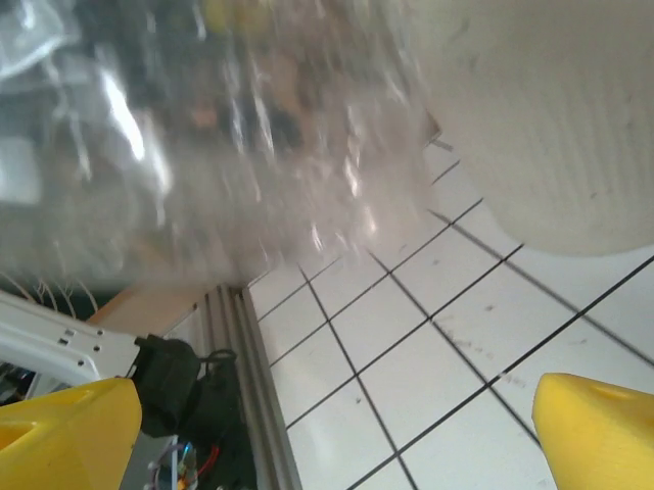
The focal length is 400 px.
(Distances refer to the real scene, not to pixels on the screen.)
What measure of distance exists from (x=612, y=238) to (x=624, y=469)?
34.8cm

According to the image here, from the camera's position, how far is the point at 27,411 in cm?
7.3

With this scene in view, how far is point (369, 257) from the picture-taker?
559mm

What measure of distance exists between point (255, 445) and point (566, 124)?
1.405 ft

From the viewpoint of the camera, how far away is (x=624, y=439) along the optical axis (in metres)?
0.07

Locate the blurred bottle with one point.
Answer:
[205,123]

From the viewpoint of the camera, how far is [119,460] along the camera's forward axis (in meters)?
0.09

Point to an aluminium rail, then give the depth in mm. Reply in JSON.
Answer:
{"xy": [240, 348], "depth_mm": 589}

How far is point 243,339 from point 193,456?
0.565ft

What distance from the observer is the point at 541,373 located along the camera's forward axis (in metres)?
0.33

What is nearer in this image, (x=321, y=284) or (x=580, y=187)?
(x=580, y=187)

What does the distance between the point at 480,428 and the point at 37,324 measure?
1.350ft

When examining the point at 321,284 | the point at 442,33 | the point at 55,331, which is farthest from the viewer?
the point at 321,284

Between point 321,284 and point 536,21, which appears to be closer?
point 536,21

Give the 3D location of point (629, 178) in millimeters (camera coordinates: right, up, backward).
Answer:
(228, 54, -301)

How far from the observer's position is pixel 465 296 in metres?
0.42

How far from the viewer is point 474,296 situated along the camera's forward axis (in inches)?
16.44

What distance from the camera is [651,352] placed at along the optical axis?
295mm

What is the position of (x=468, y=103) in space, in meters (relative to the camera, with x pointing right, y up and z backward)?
(0.112, 0.115, -0.317)
